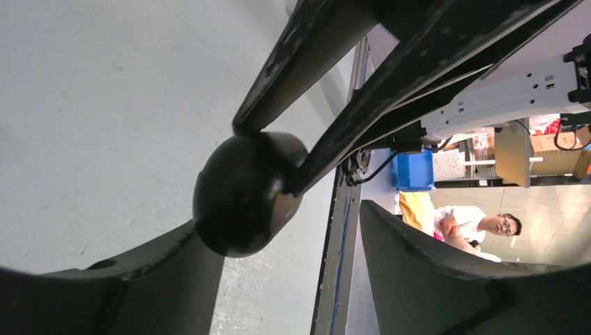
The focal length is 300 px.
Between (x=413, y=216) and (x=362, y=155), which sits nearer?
(x=362, y=155)

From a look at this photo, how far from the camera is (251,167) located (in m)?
0.082

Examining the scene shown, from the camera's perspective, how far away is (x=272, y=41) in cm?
34.1

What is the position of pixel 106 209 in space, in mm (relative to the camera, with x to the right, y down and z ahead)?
(-106, 23, 165)

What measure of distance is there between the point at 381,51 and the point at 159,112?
722 mm

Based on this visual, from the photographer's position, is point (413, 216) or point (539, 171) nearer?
point (413, 216)

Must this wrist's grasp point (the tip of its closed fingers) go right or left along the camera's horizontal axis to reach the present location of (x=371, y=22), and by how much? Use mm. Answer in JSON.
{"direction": "right", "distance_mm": 26}

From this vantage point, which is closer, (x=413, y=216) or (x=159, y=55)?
(x=159, y=55)

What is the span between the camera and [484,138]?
3932 mm

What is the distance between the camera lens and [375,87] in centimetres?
7.8

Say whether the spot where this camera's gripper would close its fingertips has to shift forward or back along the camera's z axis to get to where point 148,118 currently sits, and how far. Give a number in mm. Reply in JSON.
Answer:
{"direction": "forward", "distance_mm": 44}

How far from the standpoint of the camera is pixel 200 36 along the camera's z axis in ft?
0.783

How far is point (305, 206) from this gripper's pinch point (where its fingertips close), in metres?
0.245

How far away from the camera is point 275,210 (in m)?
0.086

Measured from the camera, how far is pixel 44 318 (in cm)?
4.5

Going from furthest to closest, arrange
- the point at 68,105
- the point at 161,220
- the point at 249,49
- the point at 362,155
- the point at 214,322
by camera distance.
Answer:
the point at 362,155, the point at 249,49, the point at 214,322, the point at 161,220, the point at 68,105

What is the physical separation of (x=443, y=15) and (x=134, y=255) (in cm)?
9.9

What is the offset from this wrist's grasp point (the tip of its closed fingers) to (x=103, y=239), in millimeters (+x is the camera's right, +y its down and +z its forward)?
(-105, 20, 14)

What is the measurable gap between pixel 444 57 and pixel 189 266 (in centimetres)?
9.0

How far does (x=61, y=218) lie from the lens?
0.479ft

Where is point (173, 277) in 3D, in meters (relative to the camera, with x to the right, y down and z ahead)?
(-0.033, 0.029, 0.080)

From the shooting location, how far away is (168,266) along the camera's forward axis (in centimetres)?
7.7

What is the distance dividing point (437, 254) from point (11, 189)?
17.0 cm

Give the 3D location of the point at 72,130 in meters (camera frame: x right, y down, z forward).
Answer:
(-0.115, -0.019, 0.153)

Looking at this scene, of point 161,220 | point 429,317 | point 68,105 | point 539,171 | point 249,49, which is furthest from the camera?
point 539,171

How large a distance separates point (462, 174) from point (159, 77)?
4633 mm

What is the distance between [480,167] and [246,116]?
4.704 metres
